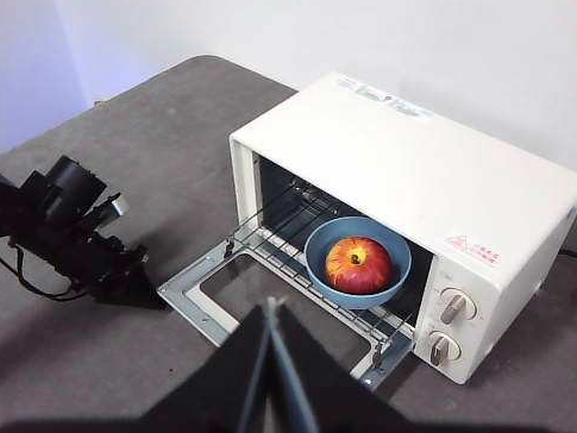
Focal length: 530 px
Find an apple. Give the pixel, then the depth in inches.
(357,264), 23 inches
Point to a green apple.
No green apple in this image.
